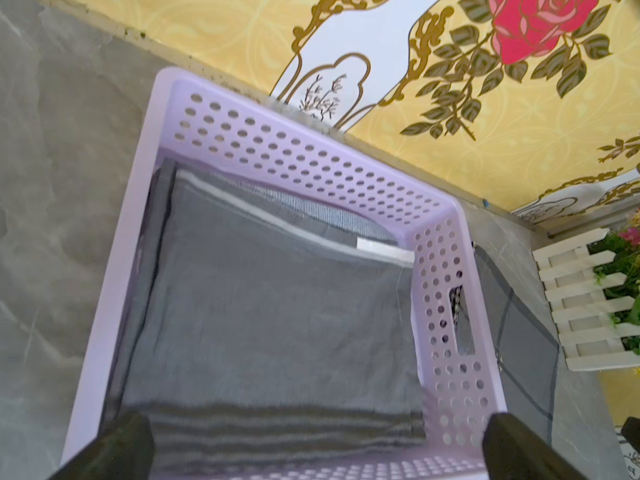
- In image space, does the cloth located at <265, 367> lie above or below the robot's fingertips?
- Above
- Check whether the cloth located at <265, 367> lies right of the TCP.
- No
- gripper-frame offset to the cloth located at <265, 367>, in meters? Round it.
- Left by 0.04 meters / down by 0.12 meters / forward by 0.14 meters
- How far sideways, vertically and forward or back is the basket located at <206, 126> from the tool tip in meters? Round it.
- Left by 0.09 meters / up by 0.03 meters / forward by 0.24 meters
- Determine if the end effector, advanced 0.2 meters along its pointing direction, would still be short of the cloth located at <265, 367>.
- No
